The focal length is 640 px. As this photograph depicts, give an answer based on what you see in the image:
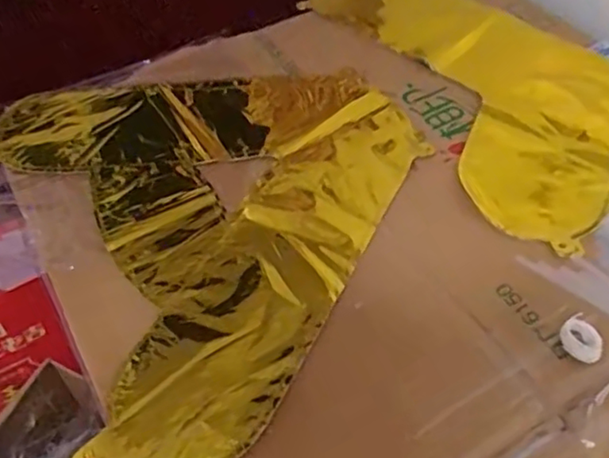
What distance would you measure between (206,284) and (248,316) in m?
0.041

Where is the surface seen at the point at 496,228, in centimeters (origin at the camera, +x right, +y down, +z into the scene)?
(14.8, -0.1, 50.8)

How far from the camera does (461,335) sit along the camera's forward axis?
44.9 cm

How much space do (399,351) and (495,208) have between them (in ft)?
0.504

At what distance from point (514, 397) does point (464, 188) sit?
0.577 feet

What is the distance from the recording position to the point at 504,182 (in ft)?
1.745

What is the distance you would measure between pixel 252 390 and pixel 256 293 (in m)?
0.077

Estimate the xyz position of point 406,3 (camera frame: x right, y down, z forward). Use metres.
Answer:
(0.112, -0.250, 0.708)

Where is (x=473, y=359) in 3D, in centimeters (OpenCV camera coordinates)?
(11.2, 8.6, 43.7)

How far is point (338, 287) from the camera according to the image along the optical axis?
47.1cm

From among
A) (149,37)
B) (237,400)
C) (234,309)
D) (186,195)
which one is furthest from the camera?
(149,37)

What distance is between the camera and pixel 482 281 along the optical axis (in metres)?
0.474

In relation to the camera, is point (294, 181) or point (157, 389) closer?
point (157, 389)

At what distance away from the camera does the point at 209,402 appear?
16.20 inches

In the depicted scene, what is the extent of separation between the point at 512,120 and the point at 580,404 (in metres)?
0.256

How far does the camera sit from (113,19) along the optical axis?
3.248ft

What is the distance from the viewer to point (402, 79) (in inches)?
24.17

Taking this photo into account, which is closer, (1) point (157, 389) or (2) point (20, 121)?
(1) point (157, 389)

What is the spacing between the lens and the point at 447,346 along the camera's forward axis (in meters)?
0.444

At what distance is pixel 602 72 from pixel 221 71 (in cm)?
36.5

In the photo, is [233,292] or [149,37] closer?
[233,292]

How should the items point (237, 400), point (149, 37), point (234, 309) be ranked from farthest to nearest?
point (149, 37) → point (234, 309) → point (237, 400)

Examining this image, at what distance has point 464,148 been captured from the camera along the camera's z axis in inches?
22.01
